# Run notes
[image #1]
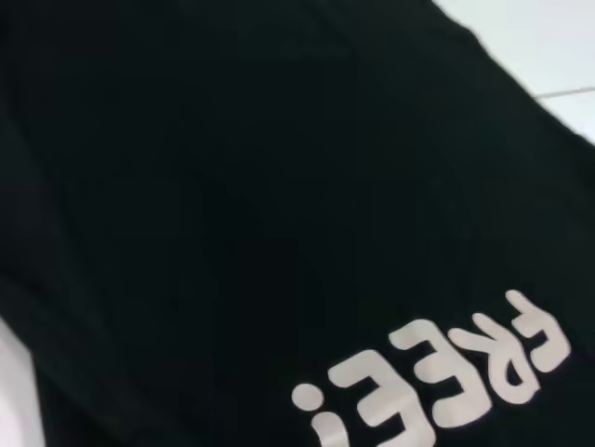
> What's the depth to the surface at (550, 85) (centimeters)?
53.2 cm
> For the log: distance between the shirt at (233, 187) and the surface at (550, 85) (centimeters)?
36.3 cm
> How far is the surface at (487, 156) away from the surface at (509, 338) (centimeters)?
15.8 cm
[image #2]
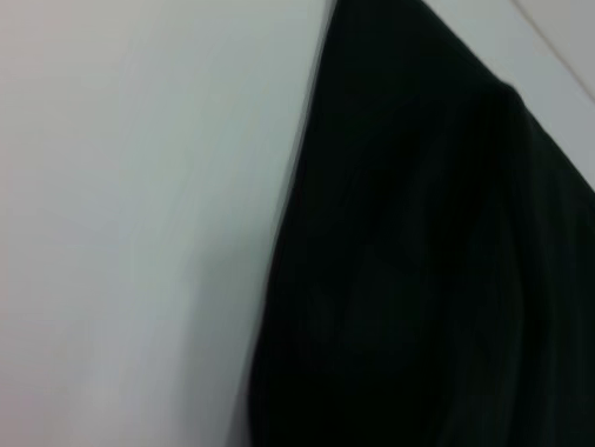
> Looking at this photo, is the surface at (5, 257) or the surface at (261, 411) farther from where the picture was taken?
the surface at (261, 411)
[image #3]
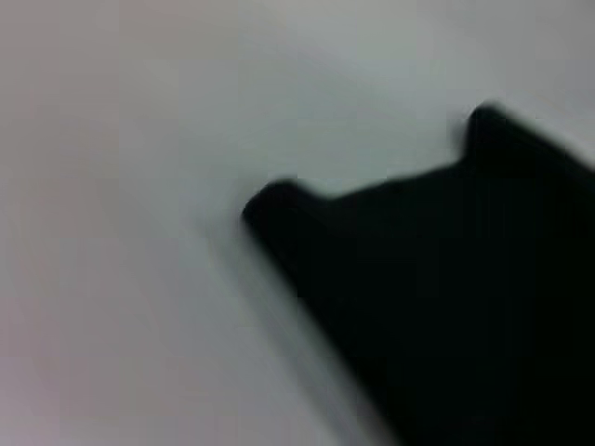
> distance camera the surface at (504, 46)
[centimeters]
51.1 cm
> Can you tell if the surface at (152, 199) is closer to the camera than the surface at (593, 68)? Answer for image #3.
yes
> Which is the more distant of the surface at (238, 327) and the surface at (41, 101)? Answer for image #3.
the surface at (41, 101)
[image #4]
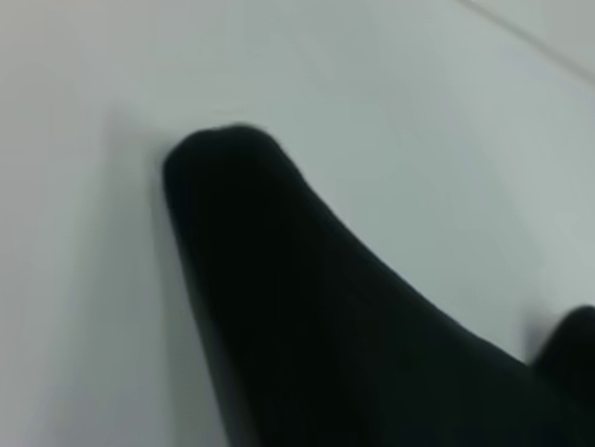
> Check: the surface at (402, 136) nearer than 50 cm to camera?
yes
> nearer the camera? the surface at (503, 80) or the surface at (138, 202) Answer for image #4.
the surface at (138, 202)
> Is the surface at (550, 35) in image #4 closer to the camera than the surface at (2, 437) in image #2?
no
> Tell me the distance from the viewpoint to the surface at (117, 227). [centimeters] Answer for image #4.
25.4 cm
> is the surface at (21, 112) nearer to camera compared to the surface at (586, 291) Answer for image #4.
yes
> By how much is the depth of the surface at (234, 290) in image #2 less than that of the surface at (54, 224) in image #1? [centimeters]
5.5 cm
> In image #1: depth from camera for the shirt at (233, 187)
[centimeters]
31.9 cm
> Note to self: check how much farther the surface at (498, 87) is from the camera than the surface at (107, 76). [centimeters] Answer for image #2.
13.0 cm
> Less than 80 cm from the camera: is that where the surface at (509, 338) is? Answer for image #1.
yes
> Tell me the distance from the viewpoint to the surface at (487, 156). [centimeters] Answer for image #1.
42.1 cm
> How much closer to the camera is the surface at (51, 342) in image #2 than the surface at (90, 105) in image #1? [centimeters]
15.7 cm
